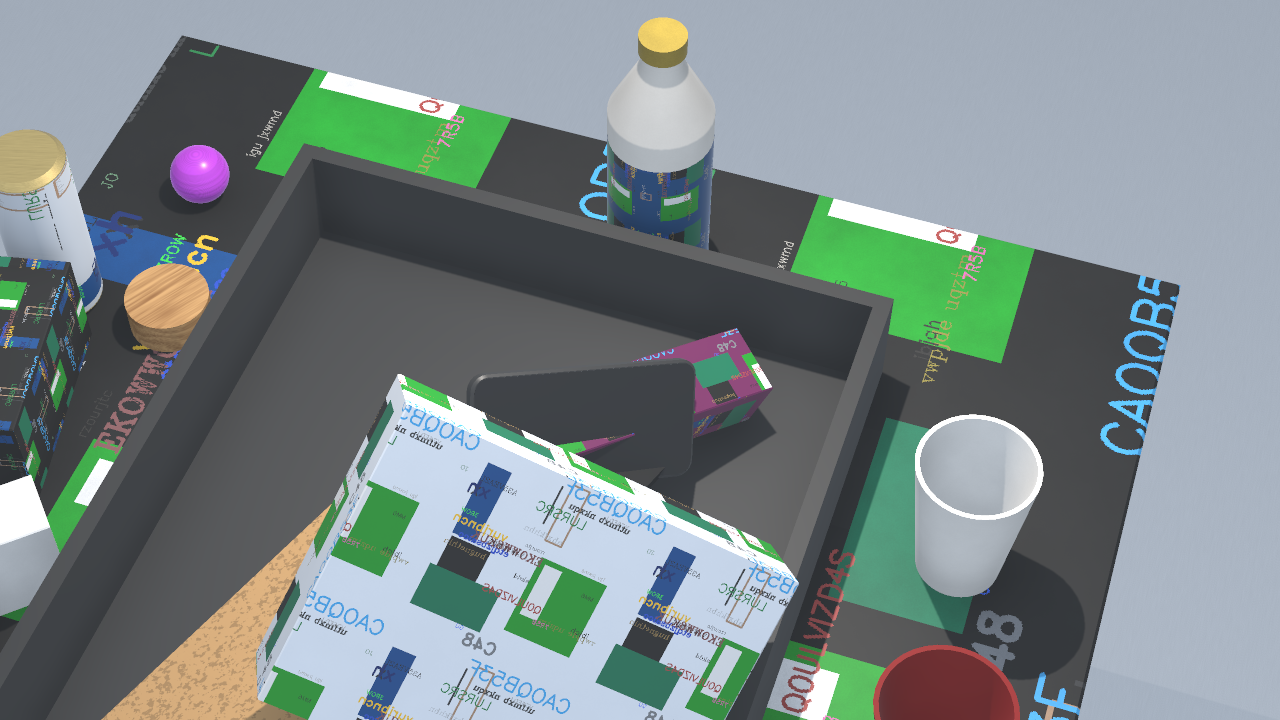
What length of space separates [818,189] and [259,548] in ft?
3.756

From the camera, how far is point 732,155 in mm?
2393

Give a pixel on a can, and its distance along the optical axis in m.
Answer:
(45, 208), 1.365 m

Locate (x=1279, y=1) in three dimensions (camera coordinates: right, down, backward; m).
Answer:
(0.738, -0.414, -2.549)

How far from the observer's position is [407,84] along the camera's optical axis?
8.051ft

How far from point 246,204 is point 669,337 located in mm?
312

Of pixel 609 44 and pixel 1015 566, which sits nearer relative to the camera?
pixel 1015 566

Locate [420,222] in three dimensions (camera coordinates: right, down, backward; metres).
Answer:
(-0.145, -0.091, -1.456)

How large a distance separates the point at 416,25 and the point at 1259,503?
106.9 centimetres

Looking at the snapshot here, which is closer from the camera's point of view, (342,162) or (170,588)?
(170,588)

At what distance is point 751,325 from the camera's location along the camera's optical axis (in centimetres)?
142.3

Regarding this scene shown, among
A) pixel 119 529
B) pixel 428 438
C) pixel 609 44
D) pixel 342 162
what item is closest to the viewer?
pixel 428 438

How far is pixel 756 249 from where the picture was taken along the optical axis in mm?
1496

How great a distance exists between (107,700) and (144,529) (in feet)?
0.365

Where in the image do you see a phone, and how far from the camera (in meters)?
(601,409), 1.302 meters

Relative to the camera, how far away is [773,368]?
1430mm

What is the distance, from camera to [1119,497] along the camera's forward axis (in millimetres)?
1375

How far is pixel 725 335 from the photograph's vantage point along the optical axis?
138.2 centimetres

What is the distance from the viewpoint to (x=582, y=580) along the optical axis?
111.7cm
